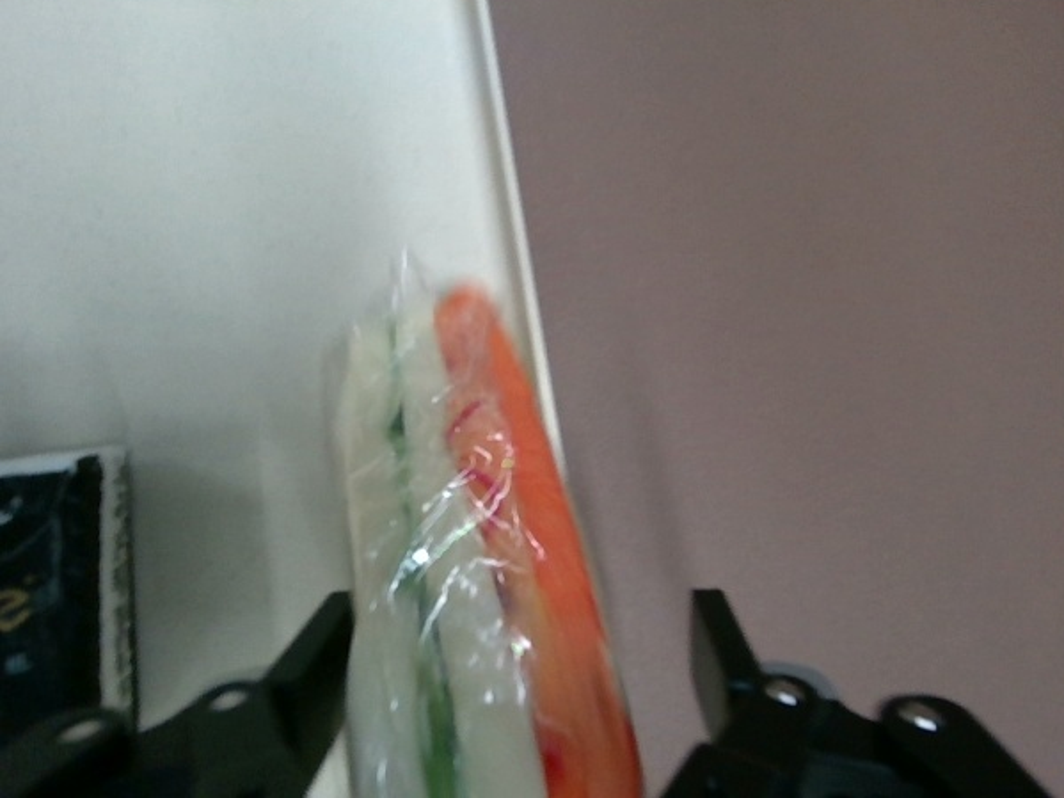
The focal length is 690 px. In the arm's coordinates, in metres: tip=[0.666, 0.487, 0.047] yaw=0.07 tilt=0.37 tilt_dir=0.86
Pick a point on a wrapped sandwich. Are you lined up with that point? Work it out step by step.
Wrapped sandwich: at (482, 567)
Where the gripper would land: (533, 607)
Error right in the picture ≈ -0.012 m
Error up in the picture ≈ 0.010 m
Picture right, in the arm's axes = (cos(yaw), sin(yaw)) = (cos(0.07), sin(0.07)) = (0.998, 0.070)
Picture up, in the arm's axes = (-sin(yaw), cos(yaw)) = (-0.070, 0.998)
Move = error right · picture right + error up · picture up = -0.012 · (0.998, 0.070) + 0.010 · (-0.070, 0.998) = (-0.013, 0.009) m
Target = tip + move = (0.666, 0.487) + (-0.013, 0.009) = (0.653, 0.496) m
Distance to move = √((-0.013)² + 0.009²) = 0.016 m
Lined up (within 0.02 m)? 0.016 < 0.02, so yes
